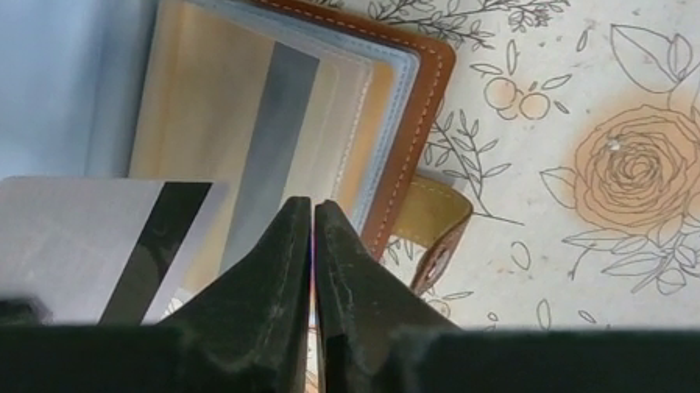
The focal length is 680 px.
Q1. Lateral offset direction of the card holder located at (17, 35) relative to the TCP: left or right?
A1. left

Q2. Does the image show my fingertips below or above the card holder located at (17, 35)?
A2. below

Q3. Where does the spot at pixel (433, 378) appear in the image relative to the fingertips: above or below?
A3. below

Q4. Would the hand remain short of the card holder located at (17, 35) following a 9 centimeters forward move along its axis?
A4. no

